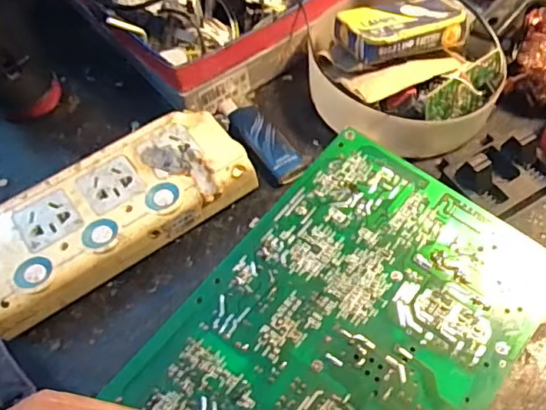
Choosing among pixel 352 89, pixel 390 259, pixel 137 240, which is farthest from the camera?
pixel 352 89

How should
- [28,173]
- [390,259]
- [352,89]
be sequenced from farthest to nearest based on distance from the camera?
[28,173], [352,89], [390,259]

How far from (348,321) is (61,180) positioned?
0.20 metres

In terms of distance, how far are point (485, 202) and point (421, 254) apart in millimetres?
75

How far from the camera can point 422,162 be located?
35.9 cm

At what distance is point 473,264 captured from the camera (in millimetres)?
277

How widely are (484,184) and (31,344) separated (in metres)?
0.29

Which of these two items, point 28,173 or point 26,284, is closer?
point 26,284

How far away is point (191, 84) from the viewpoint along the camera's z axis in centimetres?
37.1

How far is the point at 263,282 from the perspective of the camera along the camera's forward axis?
28.5 cm

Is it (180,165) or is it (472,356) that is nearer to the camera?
(472,356)

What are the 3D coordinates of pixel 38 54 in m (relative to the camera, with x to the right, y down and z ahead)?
(-0.160, -0.101, 0.412)

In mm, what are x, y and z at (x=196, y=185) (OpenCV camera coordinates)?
(-44, -10, 332)

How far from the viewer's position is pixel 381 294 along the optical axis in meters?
0.27

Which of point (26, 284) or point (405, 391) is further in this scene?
point (26, 284)

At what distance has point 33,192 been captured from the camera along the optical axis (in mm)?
344

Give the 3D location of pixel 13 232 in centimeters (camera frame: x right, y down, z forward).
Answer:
(-14.6, 1.8, 32.7)

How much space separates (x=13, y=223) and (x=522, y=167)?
31.6cm

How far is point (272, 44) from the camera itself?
1.288 feet

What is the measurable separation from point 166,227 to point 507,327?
20.4 centimetres

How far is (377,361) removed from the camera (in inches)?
10.13

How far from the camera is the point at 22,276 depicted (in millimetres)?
312

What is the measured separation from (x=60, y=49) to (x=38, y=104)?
46 mm
